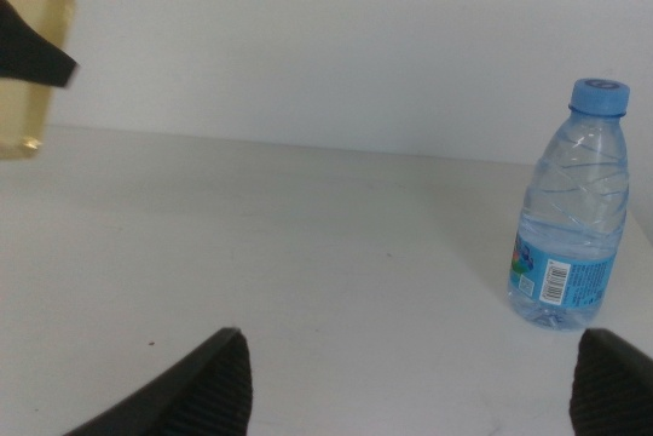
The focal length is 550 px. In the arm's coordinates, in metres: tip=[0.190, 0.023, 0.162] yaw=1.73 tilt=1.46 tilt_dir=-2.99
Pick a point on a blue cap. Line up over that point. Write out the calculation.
Blue cap: at (600, 95)
Spot straight below the gripper: below the image
Gap right in the image ≈ 0.116 m
Gap up in the image ≈ 0.221 m
Image right, in the arm's axes = (cos(yaw), sin(yaw)) = (cos(1.73), sin(1.73)) = (-0.159, 0.987)
Image up, in the arm's axes = (-sin(yaw), cos(yaw)) = (-0.987, -0.159)
Move = gap right * image right + gap up * image up = 0.116 * (-0.159, 0.987) + 0.221 * (-0.987, -0.159) = (-0.237, 0.079) m
Target = tip + move = (0.190, 0.023) + (-0.237, 0.079) = (-0.047, 0.102) m
Distance to move = sqrt((-0.237)^2 + 0.079^2) = 0.250 m
Lined up already (within 0.02 m)? 0.250 >= 0.02, so no
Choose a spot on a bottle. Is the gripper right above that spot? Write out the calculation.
Bottle: at (576, 198)
Spot straight below the gripper: below the image
Gap right in the image ≈ 0.115 m
Gap up in the image ≈ 0.220 m
Image right, in the arm's axes = (cos(yaw), sin(yaw)) = (cos(1.73), sin(1.73)) = (-0.159, 0.987)
Image up, in the arm's axes = (-sin(yaw), cos(yaw)) = (-0.987, -0.159)
Move = gap right * image right + gap up * image up = 0.115 * (-0.159, 0.987) + 0.220 * (-0.987, -0.159) = (-0.235, 0.079) m
Target = tip + move = (0.190, 0.023) + (-0.235, 0.079) = (-0.045, 0.102) m
Distance to move = sqrt((-0.235)^2 + 0.079^2) = 0.248 m
Lined up (within 0.02 m)? 0.248 >= 0.02, so no
